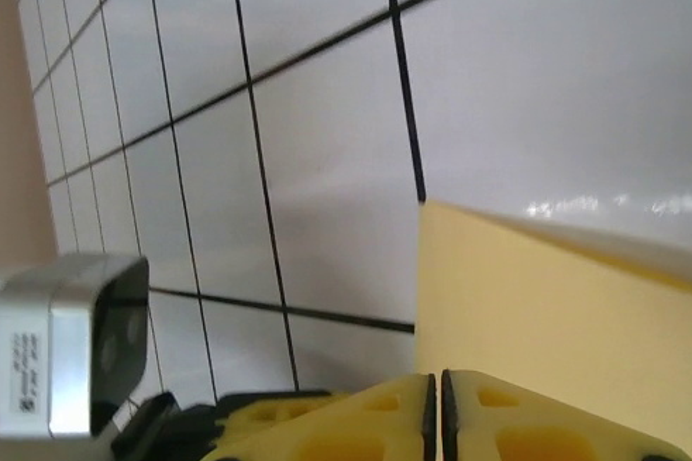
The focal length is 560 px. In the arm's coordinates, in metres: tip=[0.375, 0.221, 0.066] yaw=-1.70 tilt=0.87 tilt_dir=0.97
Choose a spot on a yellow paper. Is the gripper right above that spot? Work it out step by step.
Yellow paper: at (618, 337)
Going straight down, the gripper lands at: (609, 321)
Gap right in the image: about 0.002 m
Gap up in the image: about -0.004 m
Image right, in the arm's axes = (cos(yaw), sin(yaw)) = (cos(-1.70), sin(-1.70)) = (-0.129, -0.992)
Image up, in the arm's axes = (-sin(yaw), cos(yaw)) = (0.992, -0.129)
Move = gap right * image right + gap up * image up = 0.002 * (-0.129, -0.992) + (-0.004) * (0.992, -0.129) = (-0.004, -0.001) m
Target = tip + move = (0.375, 0.221) + (-0.004, -0.001) = (0.371, 0.220) m
Distance to move = sqrt((-0.004)^2 + (-0.001)^2) = 0.004 m
Lined up (within 0.02 m)? 0.004 < 0.02, so yes
